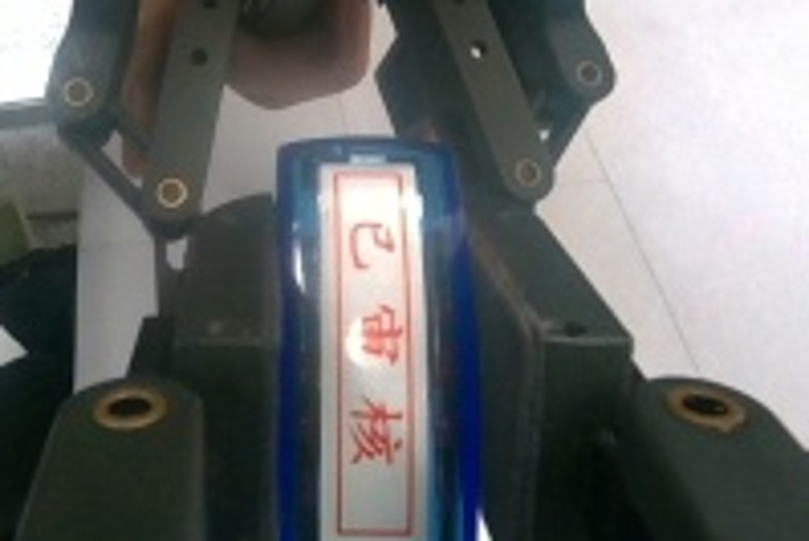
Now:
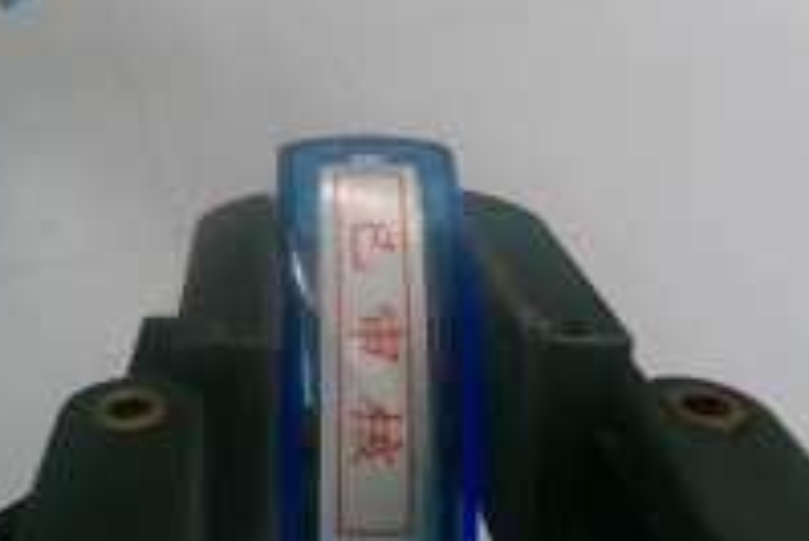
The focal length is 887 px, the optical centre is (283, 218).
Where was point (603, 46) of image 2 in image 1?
out of view
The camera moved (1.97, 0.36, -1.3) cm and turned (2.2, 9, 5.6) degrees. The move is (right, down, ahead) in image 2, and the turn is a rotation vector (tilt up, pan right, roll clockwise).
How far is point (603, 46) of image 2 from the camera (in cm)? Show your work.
Match in image 1: out of view, so can't triangulate
Estimated depth ≈ 41.2 cm
